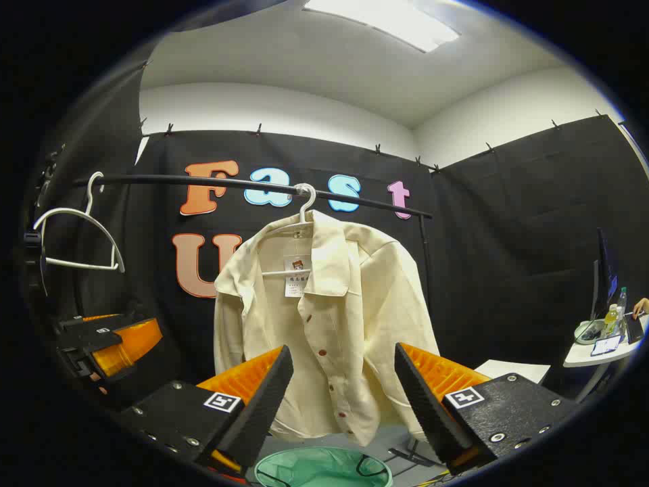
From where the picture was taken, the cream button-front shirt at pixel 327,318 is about 38.2 centimeters away.
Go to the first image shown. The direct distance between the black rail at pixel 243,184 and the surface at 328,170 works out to 94.3 centimeters.
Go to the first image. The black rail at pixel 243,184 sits 39.8 centimeters from the camera.
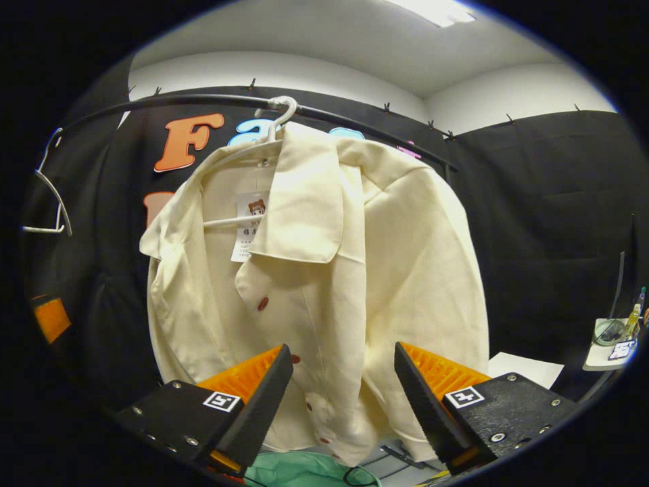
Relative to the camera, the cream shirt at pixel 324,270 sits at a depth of 19.4 centimeters.
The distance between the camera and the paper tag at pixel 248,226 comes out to 23.9 centimeters.
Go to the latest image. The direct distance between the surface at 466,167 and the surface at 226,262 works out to 163.0 centimeters.
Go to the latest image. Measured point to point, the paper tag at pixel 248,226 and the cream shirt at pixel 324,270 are 11.1 centimeters apart.
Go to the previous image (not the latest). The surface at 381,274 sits 37.8 centimeters from the camera.
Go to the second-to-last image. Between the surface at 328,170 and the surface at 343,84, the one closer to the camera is the surface at 328,170.
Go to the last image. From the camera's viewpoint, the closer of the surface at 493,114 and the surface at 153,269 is the surface at 153,269.
